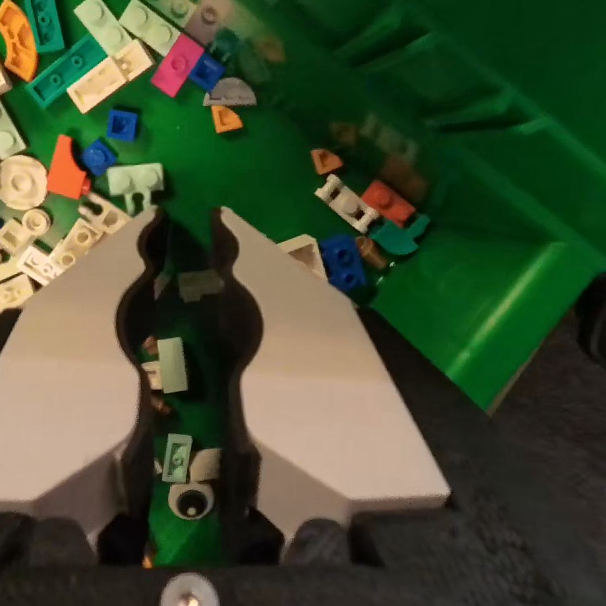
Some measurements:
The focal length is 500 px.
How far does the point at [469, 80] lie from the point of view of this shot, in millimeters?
91mm

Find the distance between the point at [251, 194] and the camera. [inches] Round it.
6in

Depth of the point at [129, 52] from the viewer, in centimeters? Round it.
13cm

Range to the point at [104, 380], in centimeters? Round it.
8cm

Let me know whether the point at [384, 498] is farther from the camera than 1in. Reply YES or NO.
YES

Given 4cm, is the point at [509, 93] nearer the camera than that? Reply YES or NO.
NO

